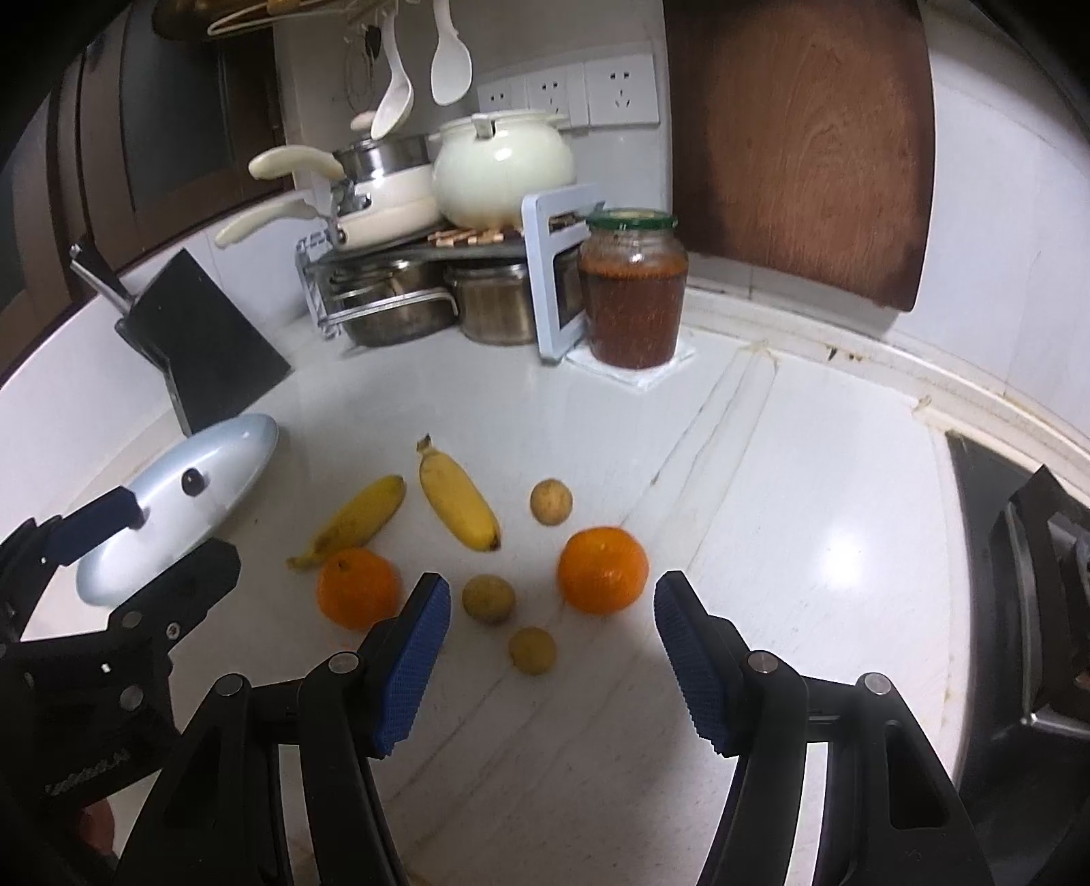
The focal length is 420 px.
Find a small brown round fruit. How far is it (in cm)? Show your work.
Pixel: (550, 499)
Edge pixels: (535, 486), (567, 518)
Size in pixels = √((567 − 535)² + (518 − 486)²) = 45 px
Physical size ≈ 2.7 cm
Distance = focal length × physical size ÷ size in pixels = 420 × 2.7 ÷ 45 = 25.2 cm
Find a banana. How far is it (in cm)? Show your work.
Pixel: (448, 487)
Edge pixels: (434, 511), (474, 484)
Size in pixels = √((474 − 434)² + (511 − 484)²) = 48 px
Physical size ≈ 3.1 cm
Distance = focal length × physical size ÷ size in pixels = 420 × 3.1 ÷ 48 = 27.1 cm
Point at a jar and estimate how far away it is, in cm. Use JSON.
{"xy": [633, 266], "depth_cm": 31.8}
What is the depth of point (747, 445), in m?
0.30
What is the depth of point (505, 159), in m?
0.32
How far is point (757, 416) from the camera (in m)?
0.33
